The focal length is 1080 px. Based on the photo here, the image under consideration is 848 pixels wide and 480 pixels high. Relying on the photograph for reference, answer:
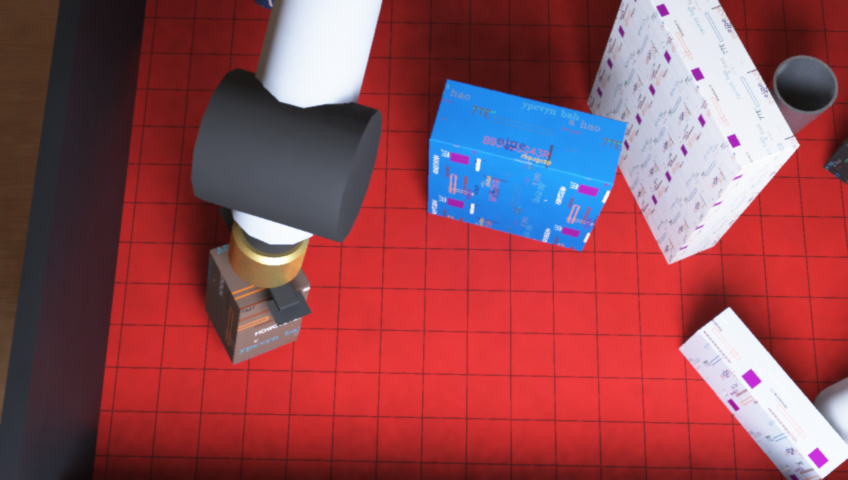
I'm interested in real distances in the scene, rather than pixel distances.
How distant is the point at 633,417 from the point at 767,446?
133mm

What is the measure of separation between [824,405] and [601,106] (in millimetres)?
383

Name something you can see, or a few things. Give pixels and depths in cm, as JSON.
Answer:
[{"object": "box", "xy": [521, 164], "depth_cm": 98.3}]

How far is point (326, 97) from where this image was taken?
83.0 centimetres

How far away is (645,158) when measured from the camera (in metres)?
1.103

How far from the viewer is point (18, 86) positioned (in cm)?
217.3

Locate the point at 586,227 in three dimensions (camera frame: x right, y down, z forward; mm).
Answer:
(163, -13, 1091)

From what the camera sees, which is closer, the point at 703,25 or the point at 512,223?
the point at 703,25

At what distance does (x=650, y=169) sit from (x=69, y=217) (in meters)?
0.569

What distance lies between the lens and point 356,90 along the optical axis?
0.857 metres

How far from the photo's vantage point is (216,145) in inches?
32.09

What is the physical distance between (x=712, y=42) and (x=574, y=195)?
0.619ft

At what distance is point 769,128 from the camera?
0.905m

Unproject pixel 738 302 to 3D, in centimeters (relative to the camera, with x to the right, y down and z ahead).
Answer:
(33.3, 6.6, 114.7)

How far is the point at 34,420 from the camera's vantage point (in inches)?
36.33

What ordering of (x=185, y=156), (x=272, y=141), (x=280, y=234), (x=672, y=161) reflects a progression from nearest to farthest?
1. (x=272, y=141)
2. (x=280, y=234)
3. (x=672, y=161)
4. (x=185, y=156)

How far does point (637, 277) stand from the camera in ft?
3.788

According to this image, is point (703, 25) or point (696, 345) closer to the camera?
point (703, 25)
